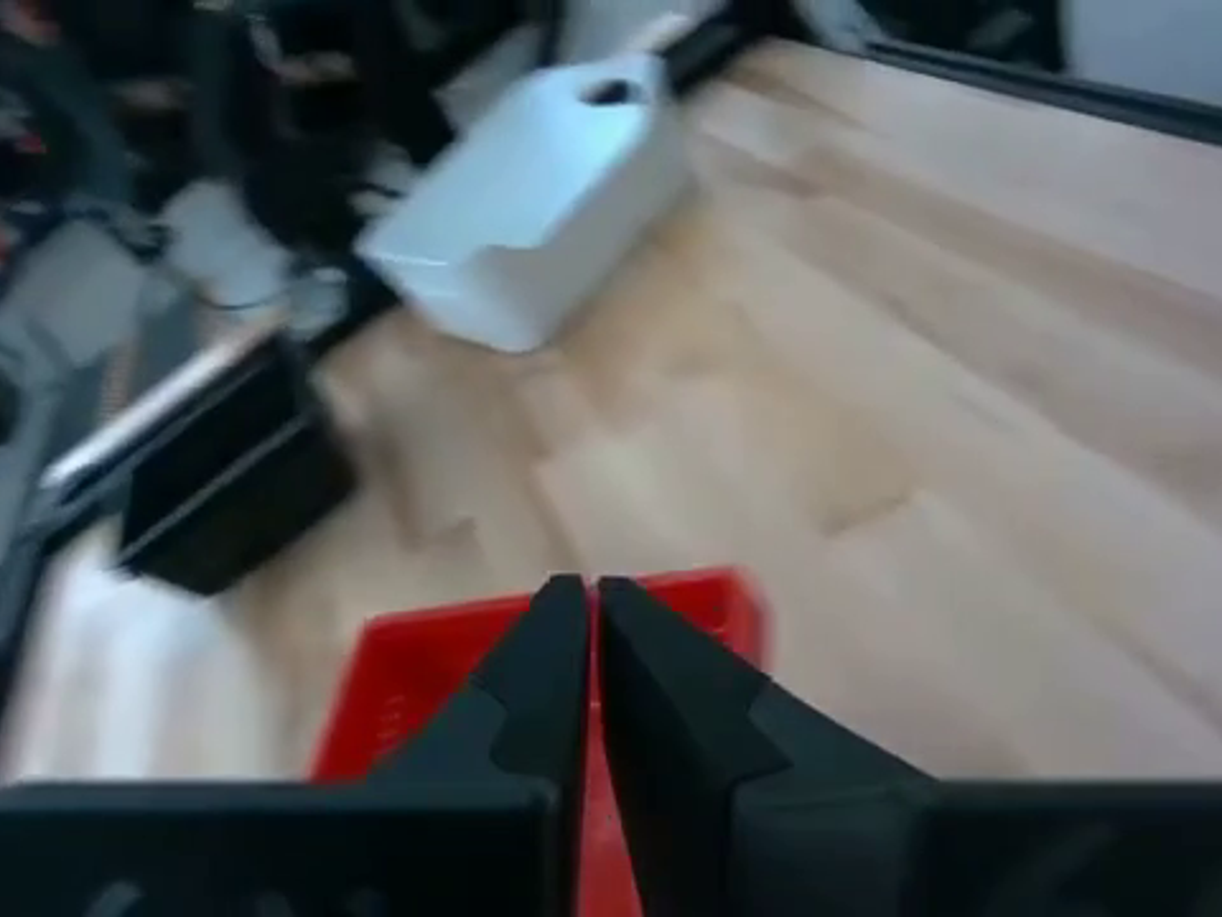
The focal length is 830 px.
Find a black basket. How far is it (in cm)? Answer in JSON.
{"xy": [240, 475], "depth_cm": 48.8}
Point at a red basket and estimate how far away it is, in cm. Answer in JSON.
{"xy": [421, 648], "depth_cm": 32.4}
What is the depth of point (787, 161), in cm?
51.2
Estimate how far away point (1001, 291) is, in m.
0.358
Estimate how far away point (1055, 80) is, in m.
0.430
